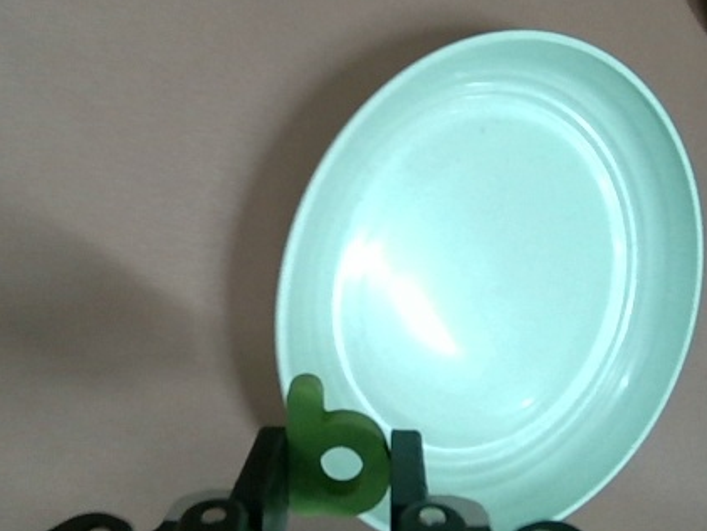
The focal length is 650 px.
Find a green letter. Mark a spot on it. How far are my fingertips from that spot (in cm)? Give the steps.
Where the fingertips would meet: pixel (339, 487), depth ~ 16.4 cm
Green letter: pixel (336, 447), depth ~ 16.0 cm
Ahead = object depth - fingertip depth = 16.0 - 16.4 = -0.4 cm
Right of the fingertips ~ 0.0 cm
Down from the fingertips ~ -1.1 cm
Distance = sqrt(ahead**2 + right**2 + down**2) = sqrt((-0.4)**2 + 0.0**2 + (-1.1)**2) = 1.2 cm
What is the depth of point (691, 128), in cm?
31.6
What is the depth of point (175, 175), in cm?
20.9
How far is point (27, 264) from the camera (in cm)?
19.3
